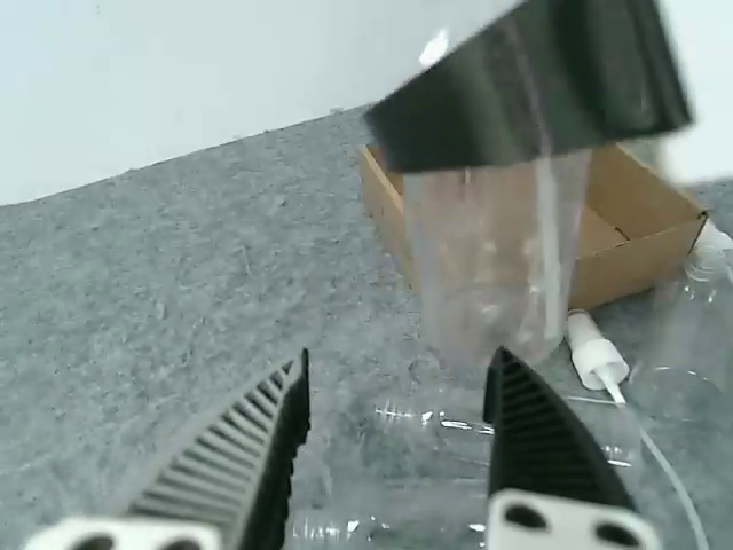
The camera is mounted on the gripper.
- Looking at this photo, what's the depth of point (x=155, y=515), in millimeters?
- Approx. 77 mm
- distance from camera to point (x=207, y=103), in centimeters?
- Approx. 41.9 cm
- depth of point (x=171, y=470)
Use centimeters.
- Approx. 8.6 cm
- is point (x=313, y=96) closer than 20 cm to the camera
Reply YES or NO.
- NO
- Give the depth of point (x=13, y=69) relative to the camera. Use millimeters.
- Approx. 357 mm
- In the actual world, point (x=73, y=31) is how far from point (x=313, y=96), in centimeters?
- Approx. 18.3 cm
